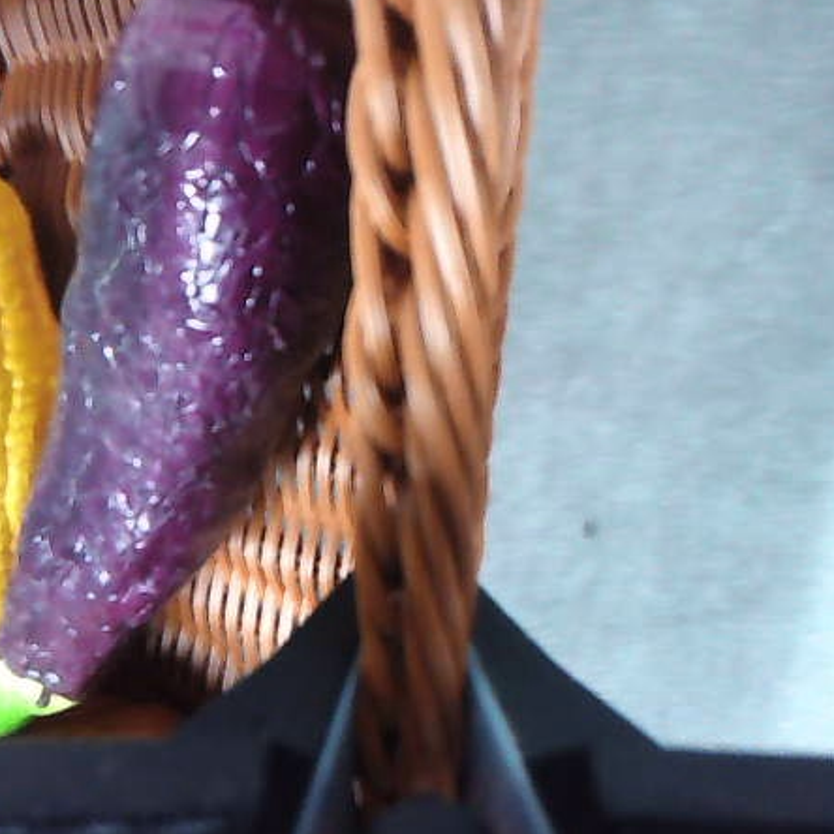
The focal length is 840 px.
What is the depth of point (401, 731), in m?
0.101
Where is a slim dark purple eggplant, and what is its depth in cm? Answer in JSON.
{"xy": [207, 290], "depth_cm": 13.0}
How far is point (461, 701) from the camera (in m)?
0.095
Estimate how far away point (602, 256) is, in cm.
24.8
